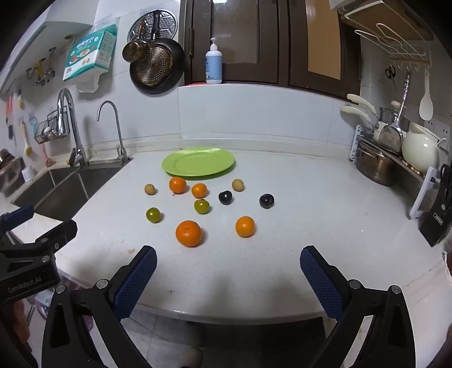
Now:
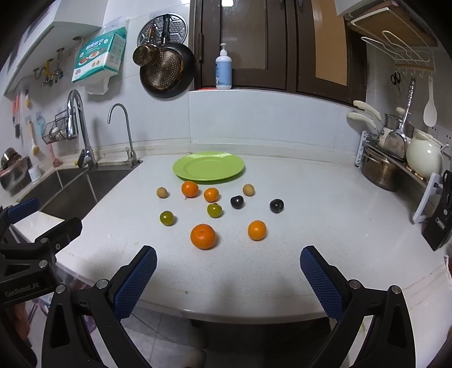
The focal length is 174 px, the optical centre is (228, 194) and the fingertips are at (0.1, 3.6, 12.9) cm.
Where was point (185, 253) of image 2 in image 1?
[171, 250]
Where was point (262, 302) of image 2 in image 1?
[253, 302]
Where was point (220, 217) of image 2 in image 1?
[208, 213]
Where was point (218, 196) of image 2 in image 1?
[206, 191]
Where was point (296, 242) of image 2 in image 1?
[287, 238]
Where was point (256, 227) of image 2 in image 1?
[244, 223]
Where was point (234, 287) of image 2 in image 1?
[221, 286]
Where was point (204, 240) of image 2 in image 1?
[189, 236]
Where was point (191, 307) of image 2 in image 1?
[177, 307]
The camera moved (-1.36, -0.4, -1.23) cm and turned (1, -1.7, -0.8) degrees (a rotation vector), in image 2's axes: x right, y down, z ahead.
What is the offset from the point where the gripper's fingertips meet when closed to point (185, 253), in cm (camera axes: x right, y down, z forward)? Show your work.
Match in image 1: (171, 250)
Lens distortion: small
Without the rotation = (171, 250) rotated by (-1, 1.7, 0.8) degrees = (176, 252)
Disparity in x = 176 - 185 = -9 px, too small to triangulate
Depth ≈ 26.3 cm
Right of the camera ≈ -6.9 cm
Down from the camera ≈ 9.4 cm
From the fingertips = (right, down, depth) - fingertips = (-6.9, 9.4, 26.3) - (0.1, 3.6, 12.9) = (-7.0, 5.8, 13.4) cm
Would closing now pinch that exact spot? no
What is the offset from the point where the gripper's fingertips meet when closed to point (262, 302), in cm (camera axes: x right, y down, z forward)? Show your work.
Match in image 1: (253, 302)
Lens distortion: too large to triangulate
Depth ≈ 19.3 cm
Right of the camera ≈ 4.4 cm
Down from the camera ≈ 14.0 cm
From the fingertips = (right, down, depth) - fingertips = (4.4, 14.0, 19.3) - (0.1, 3.6, 12.9) = (4.3, 10.4, 6.4) cm
Would closing now pinch that exact spot? no
